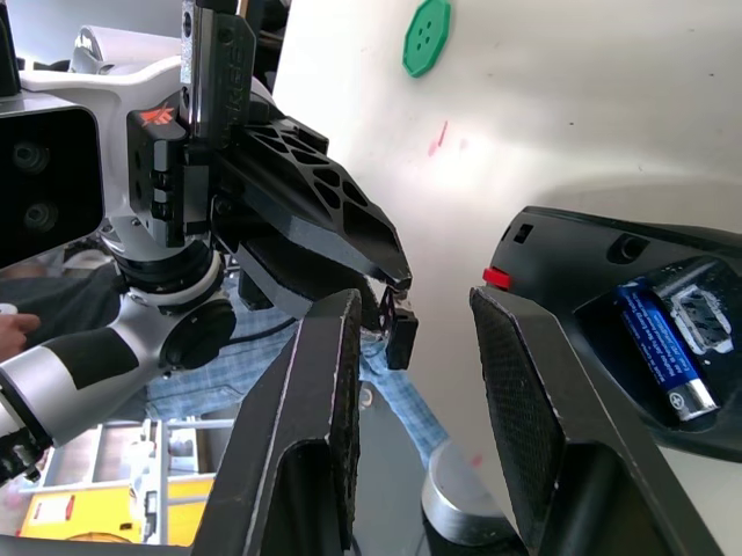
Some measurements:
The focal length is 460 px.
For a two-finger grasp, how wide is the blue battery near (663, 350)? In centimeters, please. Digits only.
1

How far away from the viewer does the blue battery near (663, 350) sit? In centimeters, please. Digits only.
12

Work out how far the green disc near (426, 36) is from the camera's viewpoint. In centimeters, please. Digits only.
27

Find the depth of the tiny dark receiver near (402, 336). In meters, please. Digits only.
0.10

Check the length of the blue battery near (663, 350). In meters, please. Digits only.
0.04

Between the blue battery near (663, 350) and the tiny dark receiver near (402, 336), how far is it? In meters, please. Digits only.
0.07

